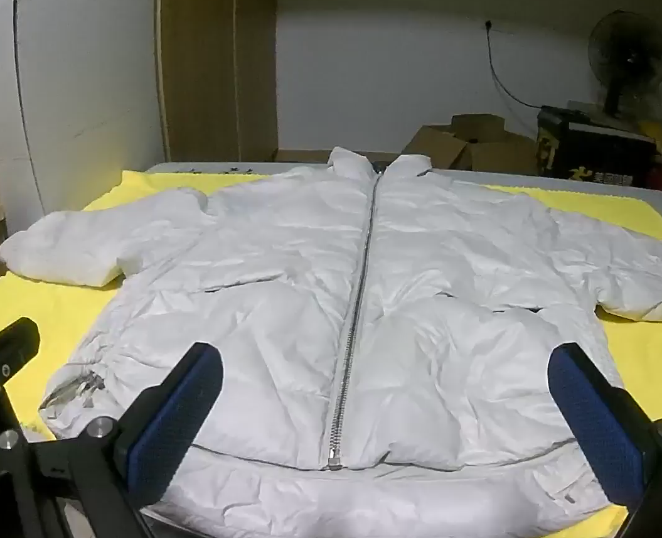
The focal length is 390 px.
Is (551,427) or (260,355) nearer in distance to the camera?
(551,427)

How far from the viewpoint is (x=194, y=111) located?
1131mm

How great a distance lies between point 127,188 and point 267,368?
0.695m

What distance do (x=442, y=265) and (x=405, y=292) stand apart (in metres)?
0.058

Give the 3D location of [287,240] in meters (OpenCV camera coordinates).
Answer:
(-0.058, -0.038, 0.517)

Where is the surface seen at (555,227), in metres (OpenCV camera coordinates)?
(0.336, -0.058, 0.512)

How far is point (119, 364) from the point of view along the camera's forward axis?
12.71 inches

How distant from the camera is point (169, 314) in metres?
0.389

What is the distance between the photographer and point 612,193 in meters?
0.668

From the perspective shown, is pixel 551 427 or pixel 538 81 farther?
pixel 538 81

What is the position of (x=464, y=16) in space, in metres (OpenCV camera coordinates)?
(0.597, -1.192, 1.473)

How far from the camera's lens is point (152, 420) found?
0.074 m

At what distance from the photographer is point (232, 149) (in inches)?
57.41

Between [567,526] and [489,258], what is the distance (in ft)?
1.060

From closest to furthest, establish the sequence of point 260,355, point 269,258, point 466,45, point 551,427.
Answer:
point 551,427 → point 260,355 → point 269,258 → point 466,45

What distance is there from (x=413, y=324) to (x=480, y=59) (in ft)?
5.664

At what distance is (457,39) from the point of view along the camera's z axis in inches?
60.86

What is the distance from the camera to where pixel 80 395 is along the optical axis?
28.8 centimetres

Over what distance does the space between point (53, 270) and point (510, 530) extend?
24.77 inches

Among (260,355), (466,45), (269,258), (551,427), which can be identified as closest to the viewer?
(551,427)

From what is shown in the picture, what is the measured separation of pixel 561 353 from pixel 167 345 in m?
0.334

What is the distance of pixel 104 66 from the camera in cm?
68.2
